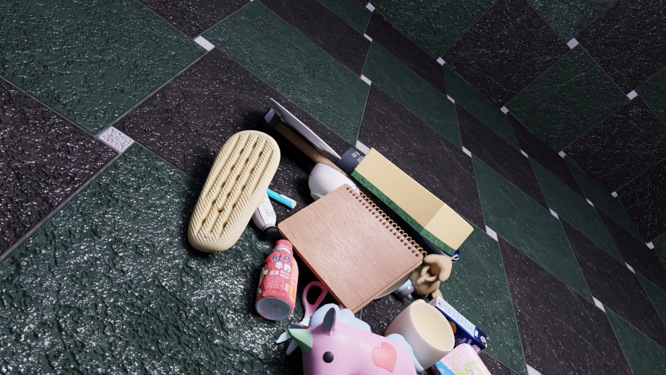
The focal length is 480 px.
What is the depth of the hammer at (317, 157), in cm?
104.9
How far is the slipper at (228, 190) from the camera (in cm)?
81.6
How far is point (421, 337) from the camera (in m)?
0.784
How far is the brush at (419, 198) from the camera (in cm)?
104.0
